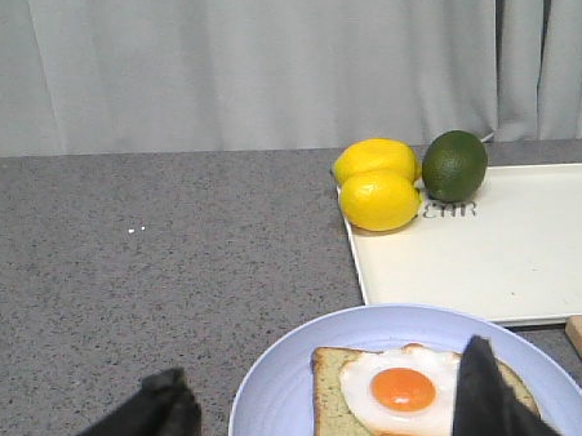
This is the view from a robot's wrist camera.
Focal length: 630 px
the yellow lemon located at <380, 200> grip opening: 76 millimetres
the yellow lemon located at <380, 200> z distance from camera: 583 millimetres
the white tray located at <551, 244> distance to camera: 601 millimetres
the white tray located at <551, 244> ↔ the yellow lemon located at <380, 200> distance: 169 millimetres
